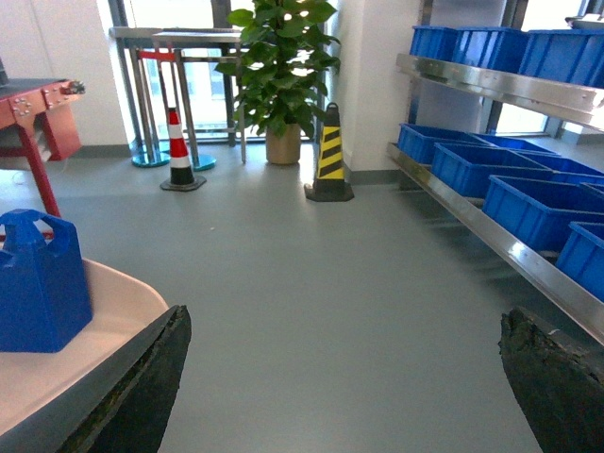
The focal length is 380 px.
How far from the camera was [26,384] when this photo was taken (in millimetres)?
227

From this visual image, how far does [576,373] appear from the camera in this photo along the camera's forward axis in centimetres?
7.5

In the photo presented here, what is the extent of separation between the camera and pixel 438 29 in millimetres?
2031

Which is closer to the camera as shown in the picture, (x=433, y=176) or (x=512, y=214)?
(x=512, y=214)

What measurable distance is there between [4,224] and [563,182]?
216.8cm

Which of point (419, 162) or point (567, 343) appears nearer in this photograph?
point (567, 343)

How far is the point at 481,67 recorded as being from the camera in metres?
1.722

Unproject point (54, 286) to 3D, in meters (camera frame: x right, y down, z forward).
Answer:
(-0.167, 0.035, 0.244)

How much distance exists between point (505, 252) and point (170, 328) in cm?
176.1

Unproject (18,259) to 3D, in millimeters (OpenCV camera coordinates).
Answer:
(-179, 16, 230)

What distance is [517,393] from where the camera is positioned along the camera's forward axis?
3.52 inches

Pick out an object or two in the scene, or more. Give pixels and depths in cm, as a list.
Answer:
- tray (84, 350): 25.2 cm
- red-framed table (32, 105): 172.1 cm

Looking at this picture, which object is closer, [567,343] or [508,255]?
[567,343]

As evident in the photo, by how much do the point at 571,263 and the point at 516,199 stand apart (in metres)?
0.380

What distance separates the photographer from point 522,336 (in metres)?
0.090

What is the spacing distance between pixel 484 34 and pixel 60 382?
198.9cm

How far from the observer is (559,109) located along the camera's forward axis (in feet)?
4.139

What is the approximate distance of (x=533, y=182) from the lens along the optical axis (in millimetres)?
1683
